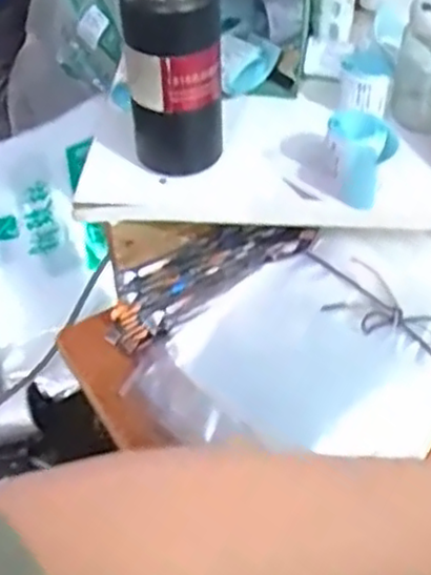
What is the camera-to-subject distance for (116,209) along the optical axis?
669mm

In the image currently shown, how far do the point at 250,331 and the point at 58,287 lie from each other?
47.8 centimetres

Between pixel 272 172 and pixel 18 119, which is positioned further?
pixel 18 119

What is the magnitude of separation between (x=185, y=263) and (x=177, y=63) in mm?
208

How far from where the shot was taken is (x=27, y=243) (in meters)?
1.068

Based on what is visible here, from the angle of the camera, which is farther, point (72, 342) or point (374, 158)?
point (72, 342)

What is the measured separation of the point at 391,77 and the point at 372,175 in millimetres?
150

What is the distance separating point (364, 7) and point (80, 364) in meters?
0.523

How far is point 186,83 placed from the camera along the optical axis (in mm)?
604

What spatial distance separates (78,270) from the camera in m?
1.025

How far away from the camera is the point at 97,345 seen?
0.690 metres

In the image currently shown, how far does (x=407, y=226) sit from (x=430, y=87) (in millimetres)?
194

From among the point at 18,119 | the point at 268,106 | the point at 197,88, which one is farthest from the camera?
the point at 18,119

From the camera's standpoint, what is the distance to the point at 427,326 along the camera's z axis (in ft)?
2.026

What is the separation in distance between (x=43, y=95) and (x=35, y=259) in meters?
0.580

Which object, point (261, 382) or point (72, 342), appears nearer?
point (261, 382)

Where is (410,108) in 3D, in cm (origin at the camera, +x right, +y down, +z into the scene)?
(20.4, -18.8, 73.7)

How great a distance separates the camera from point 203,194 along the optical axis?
68.4 cm

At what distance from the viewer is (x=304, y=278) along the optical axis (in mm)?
662

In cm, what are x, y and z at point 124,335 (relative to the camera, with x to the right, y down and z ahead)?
(-8.4, 4.4, 68.6)

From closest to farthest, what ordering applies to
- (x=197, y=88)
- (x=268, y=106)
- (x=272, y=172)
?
1. (x=197, y=88)
2. (x=272, y=172)
3. (x=268, y=106)

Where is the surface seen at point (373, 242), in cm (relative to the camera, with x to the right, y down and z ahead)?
(15.1, -4.3, 68.1)

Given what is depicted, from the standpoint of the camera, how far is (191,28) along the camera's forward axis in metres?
0.588
